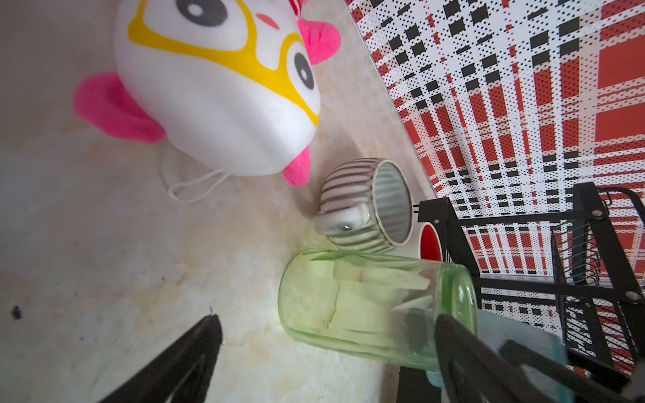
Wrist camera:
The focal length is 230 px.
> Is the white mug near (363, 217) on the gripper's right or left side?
Right
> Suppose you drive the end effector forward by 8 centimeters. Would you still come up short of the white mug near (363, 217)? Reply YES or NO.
YES
